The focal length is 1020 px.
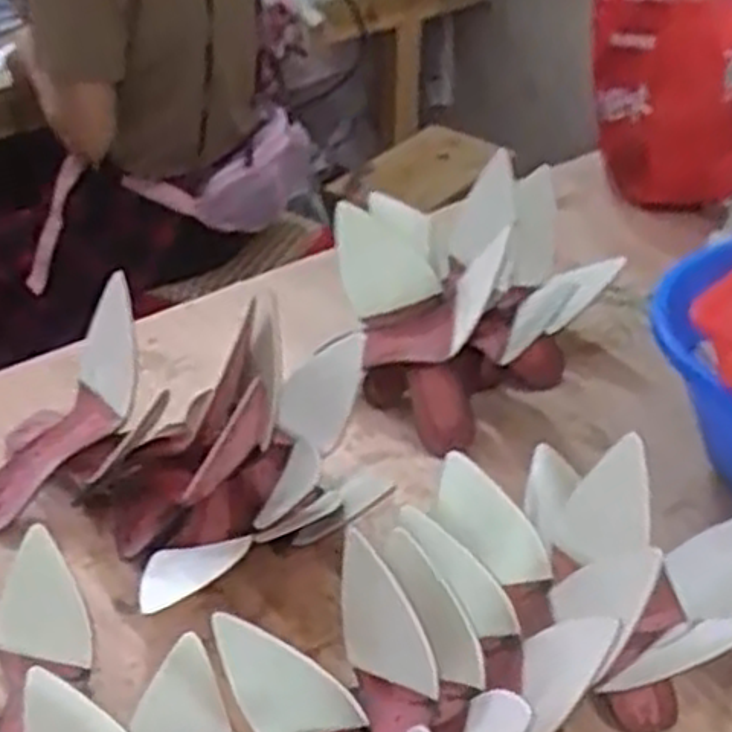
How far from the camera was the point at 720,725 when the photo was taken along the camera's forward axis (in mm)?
780

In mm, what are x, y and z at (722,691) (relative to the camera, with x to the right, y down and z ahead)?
(289, 265, 803)

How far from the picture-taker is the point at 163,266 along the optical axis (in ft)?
5.476

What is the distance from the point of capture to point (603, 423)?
3.464ft

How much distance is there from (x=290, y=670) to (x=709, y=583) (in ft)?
1.209

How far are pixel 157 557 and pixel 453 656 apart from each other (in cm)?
31.1

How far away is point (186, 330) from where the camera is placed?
1244 millimetres

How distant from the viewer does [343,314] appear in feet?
3.664

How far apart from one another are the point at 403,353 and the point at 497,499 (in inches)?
12.14

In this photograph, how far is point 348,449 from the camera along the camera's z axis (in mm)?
1055

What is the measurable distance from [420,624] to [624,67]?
92.7cm

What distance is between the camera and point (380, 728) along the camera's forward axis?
2.267ft

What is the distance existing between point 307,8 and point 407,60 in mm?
326

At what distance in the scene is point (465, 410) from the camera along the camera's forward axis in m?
1.075

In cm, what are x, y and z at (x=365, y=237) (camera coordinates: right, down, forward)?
(-0.3, -12.5, 110.9)

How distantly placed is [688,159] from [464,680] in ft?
2.881

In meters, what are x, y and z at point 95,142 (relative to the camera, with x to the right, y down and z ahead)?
(-0.399, -0.313, 1.570)

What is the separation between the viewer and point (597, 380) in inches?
44.41
